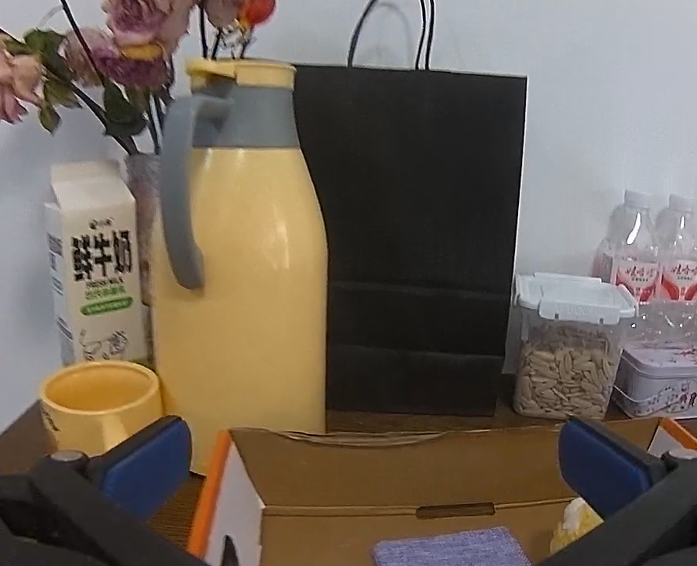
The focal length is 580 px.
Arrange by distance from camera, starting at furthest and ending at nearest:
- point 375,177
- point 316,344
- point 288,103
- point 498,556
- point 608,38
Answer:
point 608,38
point 375,177
point 316,344
point 288,103
point 498,556

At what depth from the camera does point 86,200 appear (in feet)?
1.538

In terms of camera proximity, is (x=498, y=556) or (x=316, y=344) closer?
(x=498, y=556)

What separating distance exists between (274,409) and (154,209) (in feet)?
0.695

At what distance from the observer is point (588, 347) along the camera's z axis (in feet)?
1.691

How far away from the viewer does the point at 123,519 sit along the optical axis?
0.247 feet

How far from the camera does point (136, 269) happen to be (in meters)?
0.506

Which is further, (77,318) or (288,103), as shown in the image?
(77,318)

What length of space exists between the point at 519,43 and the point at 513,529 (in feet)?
1.598

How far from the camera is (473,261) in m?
0.523

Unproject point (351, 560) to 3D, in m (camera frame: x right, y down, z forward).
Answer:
(0.001, 0.179, 0.344)

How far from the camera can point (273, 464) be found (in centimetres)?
37.6

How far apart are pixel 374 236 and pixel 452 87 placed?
0.153m

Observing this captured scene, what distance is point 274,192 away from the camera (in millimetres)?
400

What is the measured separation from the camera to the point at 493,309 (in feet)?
1.741

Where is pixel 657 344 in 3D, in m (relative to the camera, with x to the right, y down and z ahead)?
(0.341, 0.069, 0.575)

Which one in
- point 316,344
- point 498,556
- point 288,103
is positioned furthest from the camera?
point 316,344

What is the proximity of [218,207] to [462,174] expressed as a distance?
0.756ft

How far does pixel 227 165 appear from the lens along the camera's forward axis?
0.387 meters

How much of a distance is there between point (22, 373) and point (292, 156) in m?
0.549

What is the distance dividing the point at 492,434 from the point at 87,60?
498mm

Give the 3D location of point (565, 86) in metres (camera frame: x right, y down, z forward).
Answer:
(0.239, -0.218, 0.584)

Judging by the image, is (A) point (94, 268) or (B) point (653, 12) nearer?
(A) point (94, 268)
